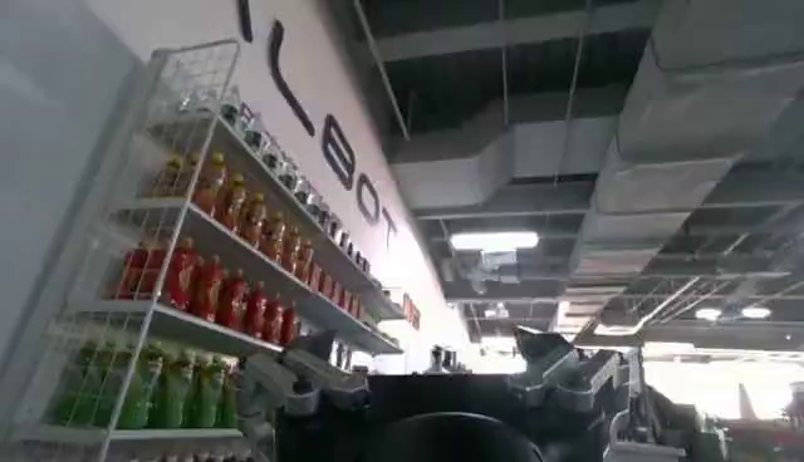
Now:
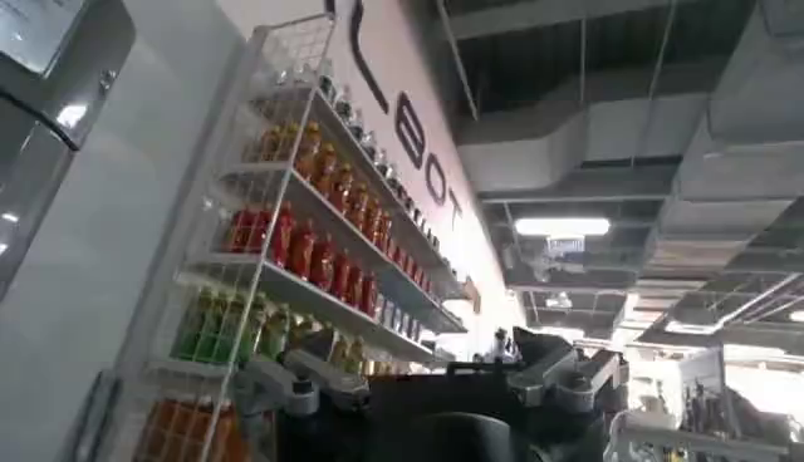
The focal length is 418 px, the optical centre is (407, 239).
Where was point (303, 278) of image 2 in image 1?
[208, 319]
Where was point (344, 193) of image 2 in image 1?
[258, 225]
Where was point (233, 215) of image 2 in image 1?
[124, 256]
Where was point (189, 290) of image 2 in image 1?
[68, 343]
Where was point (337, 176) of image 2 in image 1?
[248, 207]
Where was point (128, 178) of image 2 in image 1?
out of view
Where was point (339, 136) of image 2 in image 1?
[250, 165]
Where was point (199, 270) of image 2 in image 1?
[79, 321]
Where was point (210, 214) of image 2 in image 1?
[96, 256]
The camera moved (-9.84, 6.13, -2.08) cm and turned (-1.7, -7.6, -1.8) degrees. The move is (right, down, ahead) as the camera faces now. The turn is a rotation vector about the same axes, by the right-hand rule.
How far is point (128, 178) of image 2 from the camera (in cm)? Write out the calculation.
Match in image 1: out of view, so can't triangulate
Depth by eye ≈ 109.1 cm
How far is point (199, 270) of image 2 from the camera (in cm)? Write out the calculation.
Match in image 1: (79, 321)
Lens distortion: small
Without the rotation = (79, 321) rotated by (1.7, 7.6, 1.8) degrees = (160, 293)
Shift in x = 160 − 199 = -39 px
Pixels from centre = 160 − 407 = -247 px
Depth = (focal length × move right − pixels from centre × move ahead) / shift = (418 × (-9.84) − (-247) × (-2.08)) / (-39) = (-4113.12 − 513.76) / (-39) = -4626.88 / (-39) = 118.6 cm
